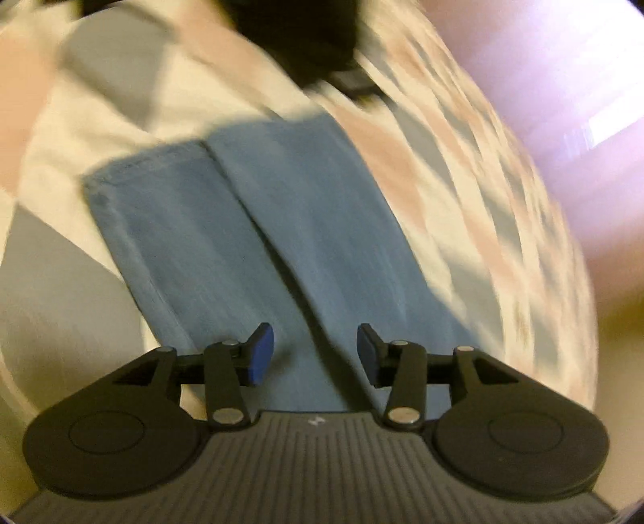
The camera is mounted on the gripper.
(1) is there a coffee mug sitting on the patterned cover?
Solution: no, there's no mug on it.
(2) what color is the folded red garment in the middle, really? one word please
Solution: blue
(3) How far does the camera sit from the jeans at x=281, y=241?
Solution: 21.9cm.
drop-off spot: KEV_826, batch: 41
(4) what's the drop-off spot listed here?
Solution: it's KEV_826
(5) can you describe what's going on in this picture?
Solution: a black two-fingered gripper is pointing at a piece of folded blue denim clothing lying on a patterned cover. the cover has geometric shapes in cream, grey and peach, and something black sits at the top edge. there's a bright purplish area off to the upper right.
